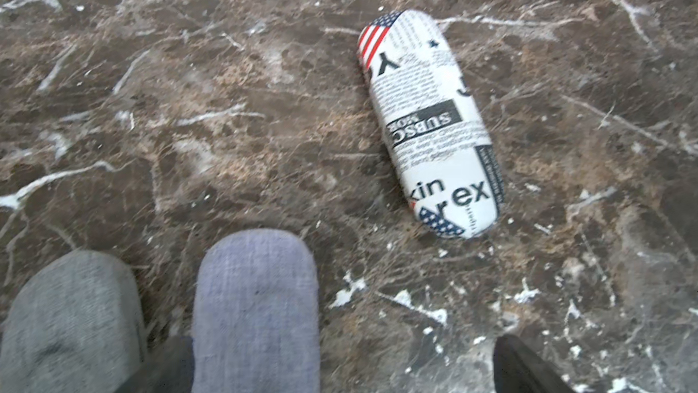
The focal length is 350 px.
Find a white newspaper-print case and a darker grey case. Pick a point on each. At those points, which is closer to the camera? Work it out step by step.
White newspaper-print case: at (431, 124), depth: about 21.5 cm
Darker grey case: at (64, 354), depth: about 15.8 cm
Compare the depths: 15.8 < 21.5
Closer: darker grey case
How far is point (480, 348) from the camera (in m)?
0.197
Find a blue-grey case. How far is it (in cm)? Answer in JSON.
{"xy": [255, 344], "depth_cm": 16.2}
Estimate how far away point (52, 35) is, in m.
0.272
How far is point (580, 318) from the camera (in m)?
0.206
